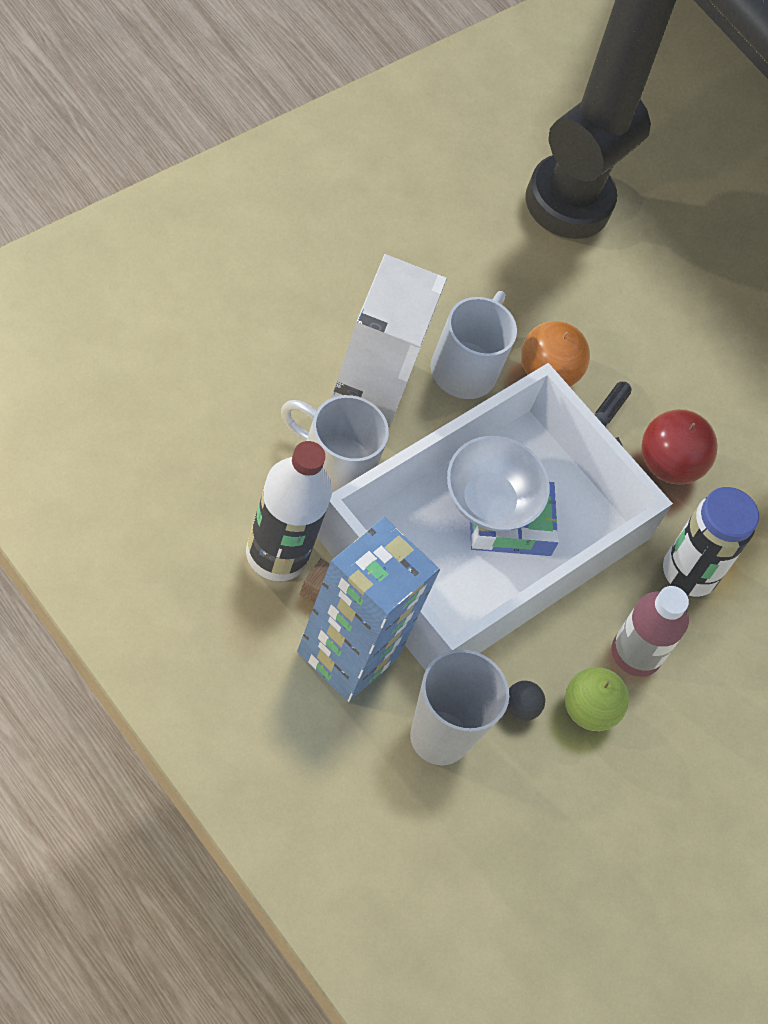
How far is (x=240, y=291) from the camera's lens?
230.0cm

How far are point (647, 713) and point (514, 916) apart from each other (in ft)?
0.866

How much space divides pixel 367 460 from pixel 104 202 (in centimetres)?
44.3

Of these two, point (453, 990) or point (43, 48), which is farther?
point (43, 48)

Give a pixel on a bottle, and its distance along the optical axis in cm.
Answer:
(290, 514), 202.2 cm

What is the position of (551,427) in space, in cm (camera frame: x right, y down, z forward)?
(17.8, -9.0, 227.7)

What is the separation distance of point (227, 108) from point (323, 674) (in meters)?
1.644

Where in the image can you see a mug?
(473, 346)

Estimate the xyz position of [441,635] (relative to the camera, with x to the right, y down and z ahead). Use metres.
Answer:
(0.055, 0.119, 2.060)

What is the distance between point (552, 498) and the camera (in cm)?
221.1

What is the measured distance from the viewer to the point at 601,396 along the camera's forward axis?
232.7cm

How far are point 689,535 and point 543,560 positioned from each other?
0.155 meters

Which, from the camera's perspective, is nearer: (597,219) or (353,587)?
(353,587)

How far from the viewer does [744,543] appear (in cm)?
213.2

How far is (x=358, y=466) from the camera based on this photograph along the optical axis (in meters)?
2.145

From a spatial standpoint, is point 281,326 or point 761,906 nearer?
point 761,906

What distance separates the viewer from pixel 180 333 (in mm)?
2259

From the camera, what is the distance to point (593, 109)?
2.275 meters

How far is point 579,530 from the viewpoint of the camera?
223.4 centimetres
